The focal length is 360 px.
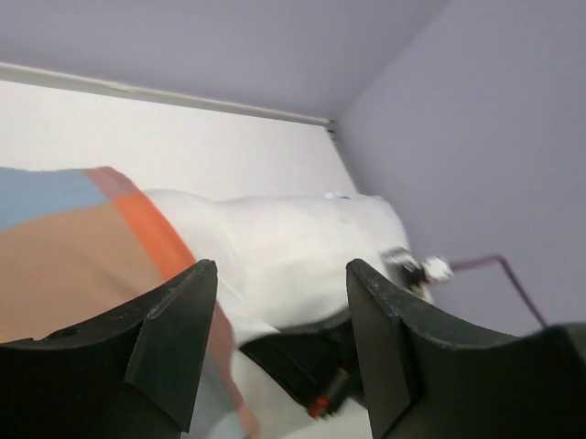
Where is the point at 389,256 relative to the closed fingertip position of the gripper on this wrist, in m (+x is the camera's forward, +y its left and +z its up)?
(0.169, -0.089, -0.012)

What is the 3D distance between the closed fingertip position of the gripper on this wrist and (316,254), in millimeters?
243

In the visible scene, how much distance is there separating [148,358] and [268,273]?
0.269 m

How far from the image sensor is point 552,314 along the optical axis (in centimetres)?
63.0

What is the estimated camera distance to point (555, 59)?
23.67 inches

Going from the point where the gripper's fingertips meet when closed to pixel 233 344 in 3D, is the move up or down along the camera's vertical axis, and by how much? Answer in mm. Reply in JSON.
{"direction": "down", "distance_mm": 86}

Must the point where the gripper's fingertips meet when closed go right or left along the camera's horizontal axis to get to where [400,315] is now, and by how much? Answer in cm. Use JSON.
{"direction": "right", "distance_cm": 3.1}

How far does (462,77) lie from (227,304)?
677 millimetres

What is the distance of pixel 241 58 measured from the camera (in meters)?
0.676

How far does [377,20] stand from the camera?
2.324 feet

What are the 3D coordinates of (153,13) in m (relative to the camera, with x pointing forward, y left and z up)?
(0.541, 0.217, 0.323)

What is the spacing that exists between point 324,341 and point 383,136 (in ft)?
2.249

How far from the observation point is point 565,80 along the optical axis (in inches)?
23.35

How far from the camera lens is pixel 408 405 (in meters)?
0.068

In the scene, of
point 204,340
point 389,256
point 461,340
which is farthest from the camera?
point 389,256

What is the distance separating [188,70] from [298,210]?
41.5 centimetres

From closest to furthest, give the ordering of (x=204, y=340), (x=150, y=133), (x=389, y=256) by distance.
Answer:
(x=204, y=340) → (x=389, y=256) → (x=150, y=133)

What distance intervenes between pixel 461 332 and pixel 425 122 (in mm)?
803

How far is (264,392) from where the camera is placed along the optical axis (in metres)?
0.315

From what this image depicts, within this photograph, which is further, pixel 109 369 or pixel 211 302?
pixel 211 302

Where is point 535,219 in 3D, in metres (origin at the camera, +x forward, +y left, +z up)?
(0.641, -0.433, 0.010)

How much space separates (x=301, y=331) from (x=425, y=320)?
24.3cm

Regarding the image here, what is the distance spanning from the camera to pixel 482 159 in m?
0.704

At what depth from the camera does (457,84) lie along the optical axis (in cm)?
73.2

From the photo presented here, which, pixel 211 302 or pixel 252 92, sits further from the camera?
pixel 252 92

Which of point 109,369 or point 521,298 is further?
point 521,298

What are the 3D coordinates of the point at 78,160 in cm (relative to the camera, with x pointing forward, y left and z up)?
(48.5, 29.7, 8.8)
